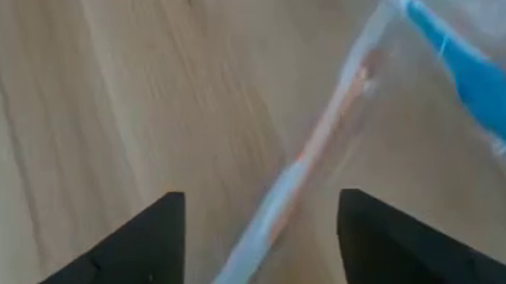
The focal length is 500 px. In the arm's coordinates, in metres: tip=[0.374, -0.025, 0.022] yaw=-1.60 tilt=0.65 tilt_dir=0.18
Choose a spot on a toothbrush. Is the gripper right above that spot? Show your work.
Toothbrush: pixel (278, 204)
Going straight down, the gripper lands at: (276, 222)
Offset right in the image ≈ 0.000 m
Offset up in the image ≈ 0.004 m
Image right, in the arm's axes = (cos(yaw), sin(yaw)) = (cos(-1.60), sin(-1.60)) = (-0.029, -1.000)
Image up, in the arm's axes = (-sin(yaw), cos(yaw)) = (1.000, -0.029)
Move = offset right * image right + offset up * image up = 0.000 * (-0.029, -1.000) + 0.004 * (1.000, -0.029) = (0.004, 0.000) m
Target = tip + move = (0.374, -0.025) + (0.004, 0.000) = (0.378, -0.025) m
Length of the move = sqrt(0.004^2 + 0.000^2) = 0.004 m
Lined up (within 0.02 m)? 0.004 < 0.02, so yes
